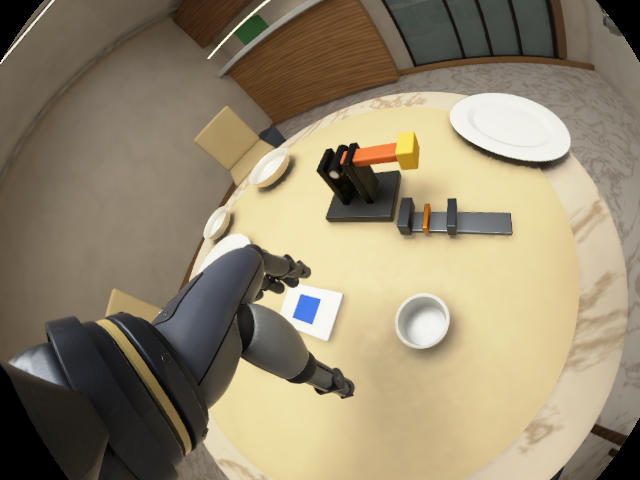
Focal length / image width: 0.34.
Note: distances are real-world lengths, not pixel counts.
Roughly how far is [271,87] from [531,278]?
3642 millimetres

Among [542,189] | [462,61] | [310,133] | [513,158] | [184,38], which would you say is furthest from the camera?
[184,38]

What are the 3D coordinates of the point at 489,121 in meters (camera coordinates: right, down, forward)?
(0.402, -0.281, 0.360)

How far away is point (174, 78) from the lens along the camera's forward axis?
200.6 centimetres

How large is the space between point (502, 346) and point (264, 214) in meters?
0.65

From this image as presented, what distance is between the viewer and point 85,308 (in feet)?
4.53

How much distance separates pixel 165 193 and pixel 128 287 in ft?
4.08

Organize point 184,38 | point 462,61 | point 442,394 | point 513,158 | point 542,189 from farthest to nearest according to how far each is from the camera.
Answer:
point 184,38, point 462,61, point 513,158, point 542,189, point 442,394

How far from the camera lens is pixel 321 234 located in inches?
18.92

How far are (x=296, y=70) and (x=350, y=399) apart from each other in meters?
3.35

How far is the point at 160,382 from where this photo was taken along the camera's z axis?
0.136 ft

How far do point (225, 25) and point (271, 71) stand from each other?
1085 mm

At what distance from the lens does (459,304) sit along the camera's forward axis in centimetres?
26.3

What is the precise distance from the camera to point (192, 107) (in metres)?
2.34

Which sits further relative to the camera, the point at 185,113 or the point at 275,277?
the point at 185,113

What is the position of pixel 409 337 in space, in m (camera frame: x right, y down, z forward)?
(0.128, 0.139, 0.277)

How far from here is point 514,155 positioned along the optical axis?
0.914ft

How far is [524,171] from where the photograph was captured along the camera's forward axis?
0.27 meters

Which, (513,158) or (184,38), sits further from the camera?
(184,38)

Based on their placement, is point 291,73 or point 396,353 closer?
point 396,353

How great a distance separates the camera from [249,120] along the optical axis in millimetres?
3130

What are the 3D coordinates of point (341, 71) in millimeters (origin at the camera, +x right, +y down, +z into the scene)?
(277, -2167, 2252)

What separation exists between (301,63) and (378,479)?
343.1 centimetres
